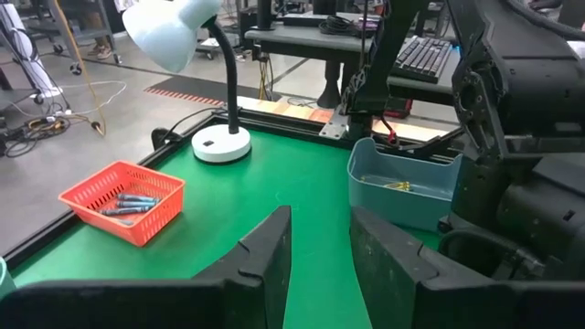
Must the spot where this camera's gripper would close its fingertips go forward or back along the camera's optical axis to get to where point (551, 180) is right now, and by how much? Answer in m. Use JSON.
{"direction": "forward", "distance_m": 0.065}

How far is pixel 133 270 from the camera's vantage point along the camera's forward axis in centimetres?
40.2

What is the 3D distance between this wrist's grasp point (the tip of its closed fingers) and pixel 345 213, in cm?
39.9

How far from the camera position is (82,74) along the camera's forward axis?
3.670m

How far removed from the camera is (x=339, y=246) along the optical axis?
439 mm

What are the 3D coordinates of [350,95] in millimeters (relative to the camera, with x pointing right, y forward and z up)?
(110, 586, 142)

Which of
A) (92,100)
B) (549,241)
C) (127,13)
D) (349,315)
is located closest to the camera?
(549,241)

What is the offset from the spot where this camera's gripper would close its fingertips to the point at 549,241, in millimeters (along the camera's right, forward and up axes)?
(130, 52, -22)

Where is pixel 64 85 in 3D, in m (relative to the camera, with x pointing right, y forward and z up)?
(-2.608, 3.309, 0.925)

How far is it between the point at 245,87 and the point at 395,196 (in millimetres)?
3158

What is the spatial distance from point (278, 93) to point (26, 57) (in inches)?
92.90

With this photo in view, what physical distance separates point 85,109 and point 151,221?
122.88 inches

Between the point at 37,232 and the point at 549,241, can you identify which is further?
the point at 37,232

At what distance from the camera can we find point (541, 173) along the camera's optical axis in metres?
0.181

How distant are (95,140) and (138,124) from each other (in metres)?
0.368

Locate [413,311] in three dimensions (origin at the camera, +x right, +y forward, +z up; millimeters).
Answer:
(25, 61, -30)

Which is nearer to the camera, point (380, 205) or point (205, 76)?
point (380, 205)

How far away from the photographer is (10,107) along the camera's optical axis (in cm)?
270.4

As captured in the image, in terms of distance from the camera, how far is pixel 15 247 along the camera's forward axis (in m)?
0.409

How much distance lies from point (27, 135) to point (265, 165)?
2826mm

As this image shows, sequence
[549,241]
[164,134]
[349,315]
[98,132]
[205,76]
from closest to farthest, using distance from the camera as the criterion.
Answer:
[549,241] → [349,315] → [164,134] → [98,132] → [205,76]

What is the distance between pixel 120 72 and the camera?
12.371 feet

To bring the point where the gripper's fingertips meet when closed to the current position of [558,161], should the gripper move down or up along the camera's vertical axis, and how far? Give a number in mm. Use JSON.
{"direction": "up", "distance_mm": 23}

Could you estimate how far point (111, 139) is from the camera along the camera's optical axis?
2431 mm

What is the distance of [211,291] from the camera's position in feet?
0.115

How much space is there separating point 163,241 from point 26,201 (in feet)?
6.556
